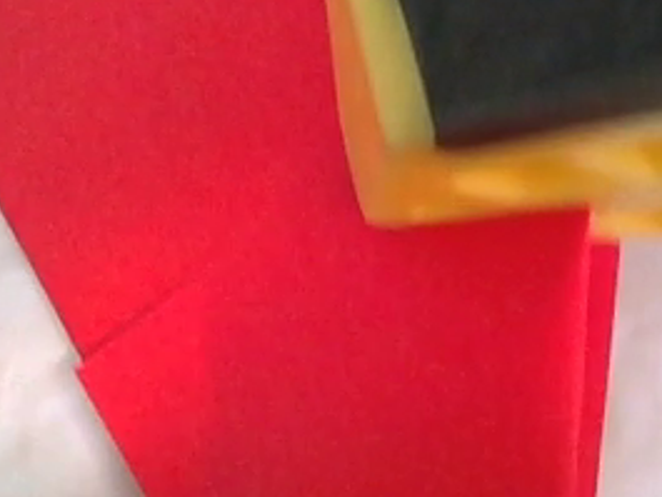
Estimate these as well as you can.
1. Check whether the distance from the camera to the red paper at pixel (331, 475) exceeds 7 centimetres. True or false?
True
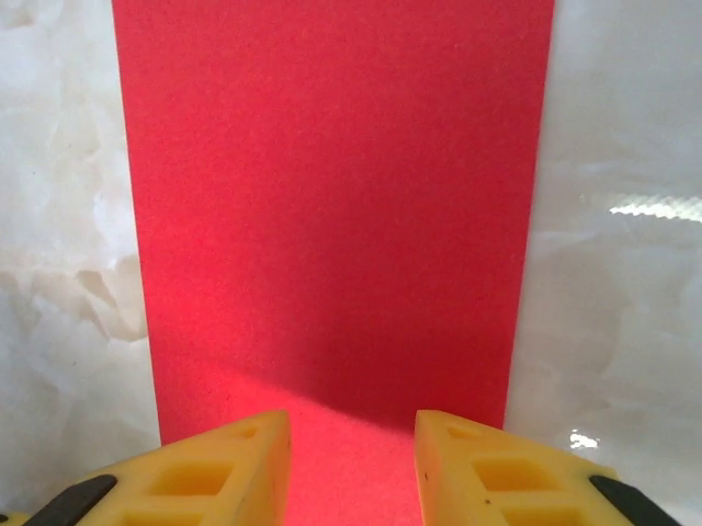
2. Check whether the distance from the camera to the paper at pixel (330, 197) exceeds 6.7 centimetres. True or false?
True
